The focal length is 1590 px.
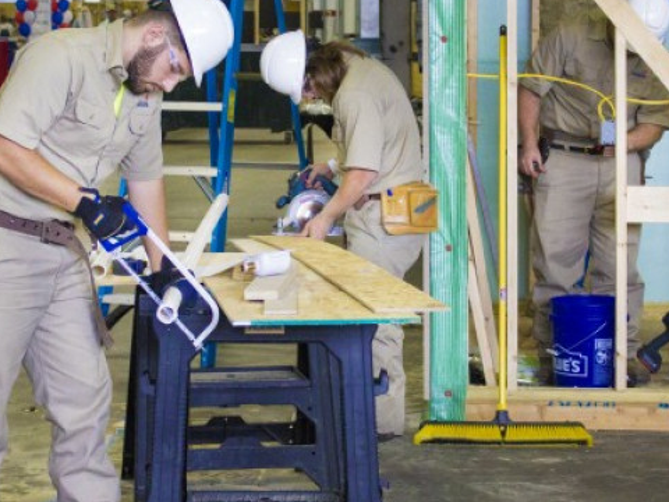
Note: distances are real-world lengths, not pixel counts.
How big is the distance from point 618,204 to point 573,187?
977mm

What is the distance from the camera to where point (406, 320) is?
456 centimetres

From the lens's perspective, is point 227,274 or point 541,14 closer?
point 227,274

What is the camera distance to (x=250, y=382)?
5.81 metres

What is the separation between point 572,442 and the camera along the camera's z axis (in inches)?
268

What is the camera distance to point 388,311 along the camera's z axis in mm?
4626

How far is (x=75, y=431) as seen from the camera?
508 cm

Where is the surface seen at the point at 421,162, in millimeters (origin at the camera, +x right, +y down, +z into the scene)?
(385, -391, 7044)

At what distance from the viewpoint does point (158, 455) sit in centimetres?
486

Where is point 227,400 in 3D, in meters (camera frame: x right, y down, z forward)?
(-0.39, 0.54, 5.75)

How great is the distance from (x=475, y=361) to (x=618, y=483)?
1.78 meters

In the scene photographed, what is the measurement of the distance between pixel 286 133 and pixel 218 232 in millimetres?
13700

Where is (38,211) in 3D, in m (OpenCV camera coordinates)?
(-0.92, -0.12, 4.93)

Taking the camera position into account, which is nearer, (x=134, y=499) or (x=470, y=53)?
(x=134, y=499)

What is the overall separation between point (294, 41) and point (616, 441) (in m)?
2.23

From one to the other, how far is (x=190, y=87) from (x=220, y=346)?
1055 centimetres

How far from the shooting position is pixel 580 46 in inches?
304

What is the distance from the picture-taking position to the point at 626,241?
6.93 meters

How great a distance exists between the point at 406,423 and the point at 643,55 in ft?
6.43

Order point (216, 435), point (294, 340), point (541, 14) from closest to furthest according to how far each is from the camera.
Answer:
1. point (294, 340)
2. point (216, 435)
3. point (541, 14)

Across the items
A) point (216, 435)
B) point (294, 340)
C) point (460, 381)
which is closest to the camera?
point (294, 340)

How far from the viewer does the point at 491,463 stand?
661cm

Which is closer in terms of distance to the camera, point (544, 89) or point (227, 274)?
point (227, 274)
